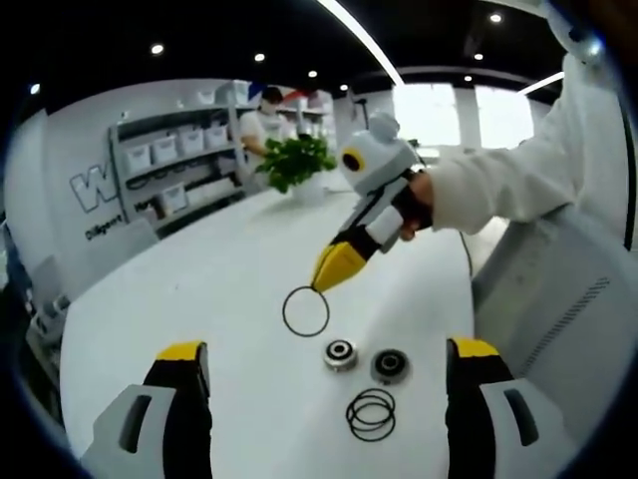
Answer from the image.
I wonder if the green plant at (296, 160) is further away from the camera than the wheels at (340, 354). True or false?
true
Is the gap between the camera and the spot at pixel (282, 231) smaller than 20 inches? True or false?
false
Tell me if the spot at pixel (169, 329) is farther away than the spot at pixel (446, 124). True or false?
false
